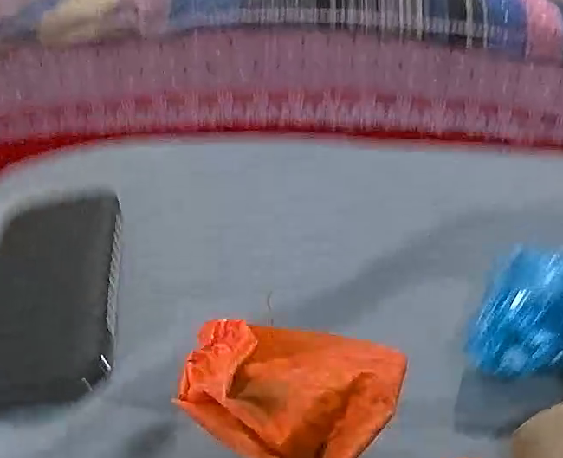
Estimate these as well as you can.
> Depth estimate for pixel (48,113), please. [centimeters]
119.0
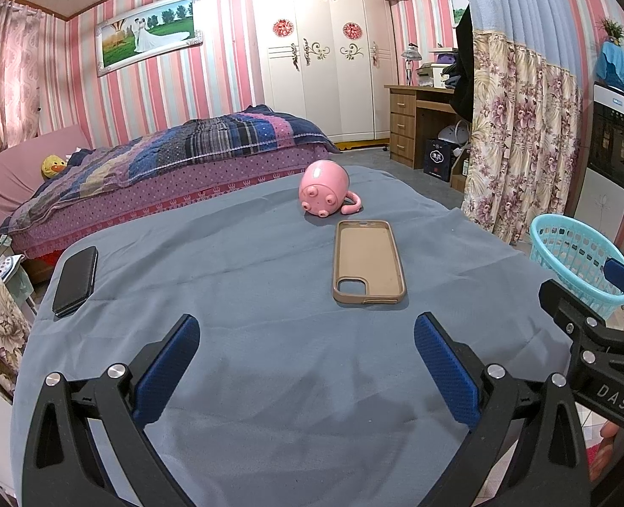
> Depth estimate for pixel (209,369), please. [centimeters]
20.2
